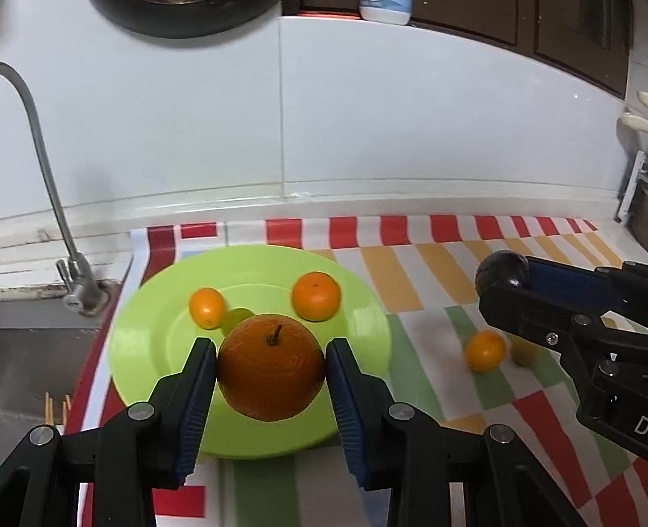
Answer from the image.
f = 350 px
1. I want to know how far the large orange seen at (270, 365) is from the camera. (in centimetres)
Approximately 11.0 cm.
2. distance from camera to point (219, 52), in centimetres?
Maybe 27.9 cm.
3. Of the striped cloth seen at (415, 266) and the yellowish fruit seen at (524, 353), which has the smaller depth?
That's the yellowish fruit.
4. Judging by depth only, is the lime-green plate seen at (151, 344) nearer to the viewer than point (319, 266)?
yes
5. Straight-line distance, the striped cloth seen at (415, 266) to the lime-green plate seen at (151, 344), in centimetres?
It's about 27.4 cm.
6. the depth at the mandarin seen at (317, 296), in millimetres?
I'd estimate 270 mm.
